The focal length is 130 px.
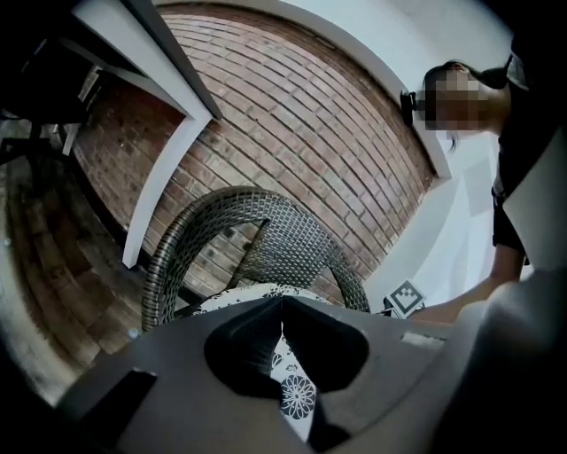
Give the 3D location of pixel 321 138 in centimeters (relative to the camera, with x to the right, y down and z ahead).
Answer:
(14.9, -34.2, 44.6)

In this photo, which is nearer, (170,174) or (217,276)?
(170,174)

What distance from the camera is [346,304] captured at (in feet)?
1.284

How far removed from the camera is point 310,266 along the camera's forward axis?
435 mm

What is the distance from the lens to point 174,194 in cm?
42.9

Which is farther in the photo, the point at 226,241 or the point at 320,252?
the point at 226,241

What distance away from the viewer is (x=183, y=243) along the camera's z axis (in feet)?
0.434

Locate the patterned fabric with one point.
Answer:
[297, 394]

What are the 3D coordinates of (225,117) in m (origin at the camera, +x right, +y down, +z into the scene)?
(-0.207, -0.407, 0.388)

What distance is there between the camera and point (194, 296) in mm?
524

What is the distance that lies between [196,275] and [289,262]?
16.67 inches

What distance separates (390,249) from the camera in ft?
1.984

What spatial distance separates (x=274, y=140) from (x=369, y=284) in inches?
31.34

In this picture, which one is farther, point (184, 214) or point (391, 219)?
point (391, 219)

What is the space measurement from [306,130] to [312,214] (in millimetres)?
322

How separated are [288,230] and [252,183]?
0.725ft

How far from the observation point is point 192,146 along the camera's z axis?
1.309ft

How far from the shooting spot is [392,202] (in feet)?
1.780
